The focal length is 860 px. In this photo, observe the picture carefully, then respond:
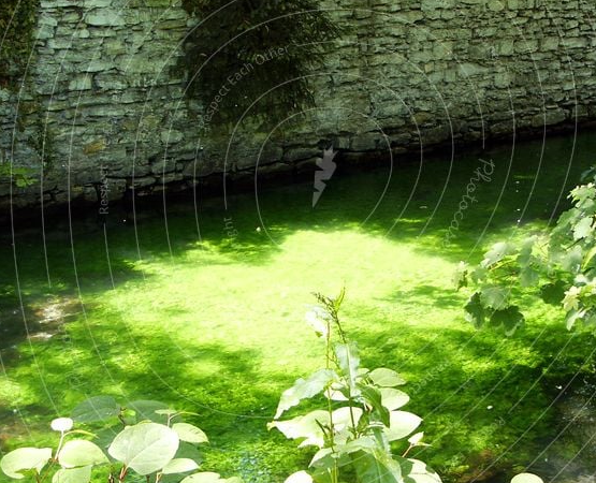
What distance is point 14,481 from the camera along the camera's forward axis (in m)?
3.05

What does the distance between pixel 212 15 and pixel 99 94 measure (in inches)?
41.6

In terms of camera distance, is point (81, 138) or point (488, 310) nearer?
point (488, 310)

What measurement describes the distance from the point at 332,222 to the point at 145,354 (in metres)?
2.29

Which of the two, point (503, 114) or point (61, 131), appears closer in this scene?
point (61, 131)

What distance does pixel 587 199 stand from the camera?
9.03ft

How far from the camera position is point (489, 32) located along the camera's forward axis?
8385 mm

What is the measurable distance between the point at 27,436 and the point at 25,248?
2.54 m

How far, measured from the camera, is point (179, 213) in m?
6.44

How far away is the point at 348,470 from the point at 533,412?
965 mm

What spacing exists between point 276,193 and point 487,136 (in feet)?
9.30

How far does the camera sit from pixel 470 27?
27.0ft

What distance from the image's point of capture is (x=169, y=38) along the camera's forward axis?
6597 mm

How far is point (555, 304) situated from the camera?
9.49 feet

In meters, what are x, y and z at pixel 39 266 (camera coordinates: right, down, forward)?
(-1.58, 0.15, 5.33)

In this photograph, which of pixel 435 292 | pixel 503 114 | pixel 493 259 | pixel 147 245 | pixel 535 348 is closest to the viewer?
pixel 493 259

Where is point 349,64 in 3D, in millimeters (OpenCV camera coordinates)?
(455, -1561, 7540)

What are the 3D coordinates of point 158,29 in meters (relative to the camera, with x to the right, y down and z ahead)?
(-1.07, -1.62, 6.54)

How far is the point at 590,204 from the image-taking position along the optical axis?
270 cm

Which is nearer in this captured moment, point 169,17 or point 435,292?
point 435,292

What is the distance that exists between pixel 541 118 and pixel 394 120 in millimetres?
1996

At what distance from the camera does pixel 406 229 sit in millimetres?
5877

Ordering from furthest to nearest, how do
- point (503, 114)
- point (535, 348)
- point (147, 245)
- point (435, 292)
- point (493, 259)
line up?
point (503, 114)
point (147, 245)
point (435, 292)
point (535, 348)
point (493, 259)
